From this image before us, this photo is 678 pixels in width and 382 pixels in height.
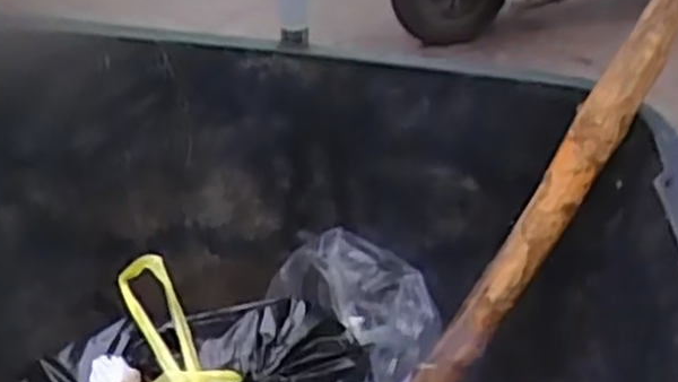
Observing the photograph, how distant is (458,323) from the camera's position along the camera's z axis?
0.70 metres

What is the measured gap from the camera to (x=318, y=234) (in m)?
0.82

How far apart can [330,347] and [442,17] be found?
6.662 feet

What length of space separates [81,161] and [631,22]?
227.1 cm

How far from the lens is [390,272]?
0.81 m

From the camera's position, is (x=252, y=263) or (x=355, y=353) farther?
(x=252, y=263)

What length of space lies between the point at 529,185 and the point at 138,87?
13.30 inches

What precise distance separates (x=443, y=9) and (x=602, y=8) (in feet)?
1.55

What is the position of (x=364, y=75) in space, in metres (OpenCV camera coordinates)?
(0.021, -0.093, 0.720)

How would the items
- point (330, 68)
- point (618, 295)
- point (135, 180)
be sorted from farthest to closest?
point (135, 180) → point (330, 68) → point (618, 295)

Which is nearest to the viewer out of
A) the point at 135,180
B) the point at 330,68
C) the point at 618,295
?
the point at 618,295

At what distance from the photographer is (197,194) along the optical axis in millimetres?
812

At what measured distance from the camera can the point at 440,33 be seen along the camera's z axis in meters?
2.67

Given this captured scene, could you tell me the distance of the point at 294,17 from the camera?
2920 millimetres

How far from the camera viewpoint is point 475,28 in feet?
8.88

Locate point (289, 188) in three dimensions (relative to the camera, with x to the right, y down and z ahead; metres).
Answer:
(-0.044, -0.002, 0.790)

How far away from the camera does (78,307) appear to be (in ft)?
3.04

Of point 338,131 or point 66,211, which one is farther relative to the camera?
point 66,211

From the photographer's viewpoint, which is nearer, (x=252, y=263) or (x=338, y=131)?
(x=338, y=131)

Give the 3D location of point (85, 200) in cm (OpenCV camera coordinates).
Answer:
(-24.3, 0.9, 84.7)

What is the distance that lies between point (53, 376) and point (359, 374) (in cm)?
24.9

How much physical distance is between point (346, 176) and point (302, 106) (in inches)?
2.79

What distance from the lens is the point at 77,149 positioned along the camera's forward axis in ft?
2.60
